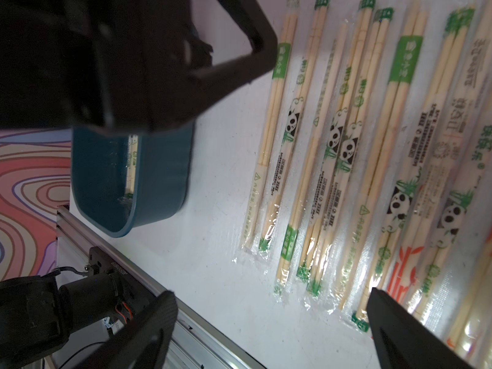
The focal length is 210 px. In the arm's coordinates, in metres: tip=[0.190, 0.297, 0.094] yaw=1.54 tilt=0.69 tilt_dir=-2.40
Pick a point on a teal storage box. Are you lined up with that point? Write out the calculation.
Teal storage box: pixel (99, 152)
Spot straight below the gripper: (328, 254)
Error right in the picture ~ -0.314 m
Error up in the picture ~ 0.092 m
Picture right, in the arm's axes = (cos(yaw), sin(yaw)) = (cos(1.54), sin(1.54)) = (0.031, 1.000)
Picture up, in the arm's axes = (-sin(yaw), cos(yaw)) = (-1.000, 0.031)
Move = error right * picture right + error up * picture up = -0.314 * (0.031, 1.000) + 0.092 * (-1.000, 0.031) = (-0.102, -0.311) m
New position = tip + move = (0.190, 0.297) + (-0.102, -0.311) = (0.088, -0.014) m
Length of the move = sqrt((-0.102)**2 + (-0.311)**2) = 0.327 m
Lined up (within 0.02 m)? 0.327 >= 0.02, so no
